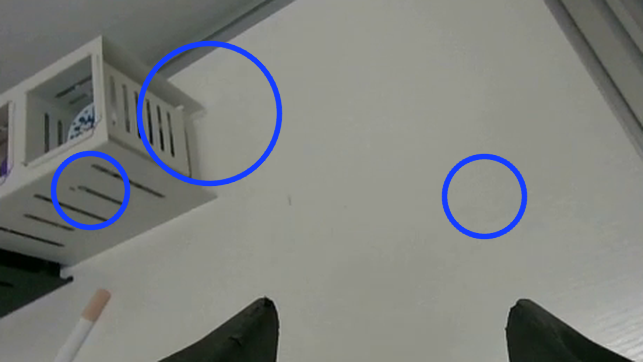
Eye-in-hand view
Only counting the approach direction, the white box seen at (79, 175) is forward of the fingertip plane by nine inches.
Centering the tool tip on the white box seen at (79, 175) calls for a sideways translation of ten inches to the left.
